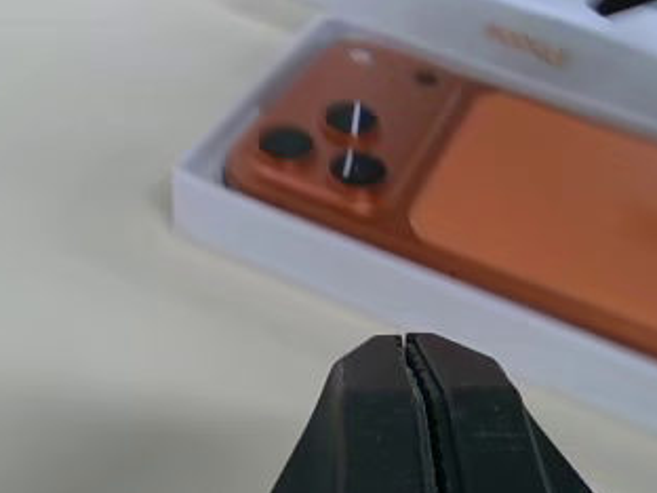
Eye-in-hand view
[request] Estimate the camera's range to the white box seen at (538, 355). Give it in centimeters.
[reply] 18.9 centimeters.
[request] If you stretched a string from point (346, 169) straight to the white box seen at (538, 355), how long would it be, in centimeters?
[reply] 6.2 centimeters.
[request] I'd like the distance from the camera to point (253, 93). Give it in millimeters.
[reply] 229 millimeters.
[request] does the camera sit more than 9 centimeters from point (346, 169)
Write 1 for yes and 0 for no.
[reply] 1
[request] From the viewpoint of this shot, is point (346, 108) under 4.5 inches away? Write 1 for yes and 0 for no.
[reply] 0
